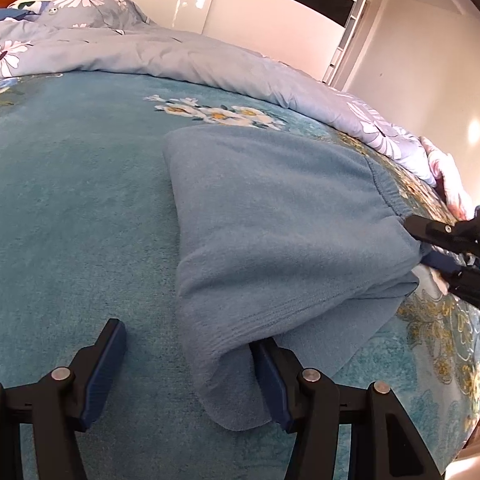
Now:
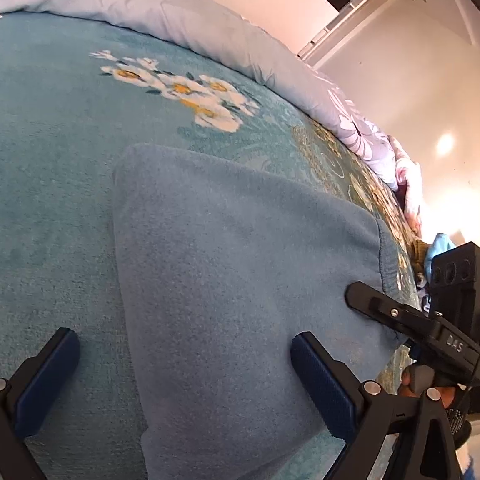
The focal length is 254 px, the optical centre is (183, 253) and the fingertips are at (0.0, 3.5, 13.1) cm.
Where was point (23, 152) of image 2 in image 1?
[110, 152]
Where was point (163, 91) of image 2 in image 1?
[204, 118]
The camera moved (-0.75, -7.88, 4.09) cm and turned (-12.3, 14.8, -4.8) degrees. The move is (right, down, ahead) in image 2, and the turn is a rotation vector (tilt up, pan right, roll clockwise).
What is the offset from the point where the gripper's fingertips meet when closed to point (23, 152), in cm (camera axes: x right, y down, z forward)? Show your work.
Same point in image 1: (110, 152)
Lens distortion: large, but it mostly cancels out here
Corrected for the turn = (110, 152) rotated by (12.3, -14.8, 4.8) degrees = (29, 52)
Shift in y = 52 - 152 = -100 px
Pixels from centre = 52 - 253 = -201 px
Depth = (focal length · move down - pixels from centre · move ahead) / shift = (254 · (-7.88) - (-201) · 4.09) / (-100) = (-2001.52 - (-822.09)) / (-100) = -1179.43 / (-100) = 11.8 cm
Right of the camera ≈ -9.3 cm
Down from the camera ≈ -5.9 cm
Offset = (right, down, depth) - fingertips = (-9.3, -5.9, 11.8) - (0.0, 3.5, 13.1) = (-9.3, -9.4, -1.3) cm
Is that point where the fingertips would close? no
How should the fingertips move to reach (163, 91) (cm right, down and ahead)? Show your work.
Same point in image 1: (204, 118)
Lens distortion: too large to triangulate
Depth by eye ≈ 22.8 cm
Right of the camera ≈ -2.1 cm
Down from the camera ≈ -17.0 cm
Offset = (right, down, depth) - fingertips = (-2.1, -17.0, 22.8) - (0.0, 3.5, 13.1) = (-2.1, -20.5, 9.7) cm
Is that point where the fingertips would close? no
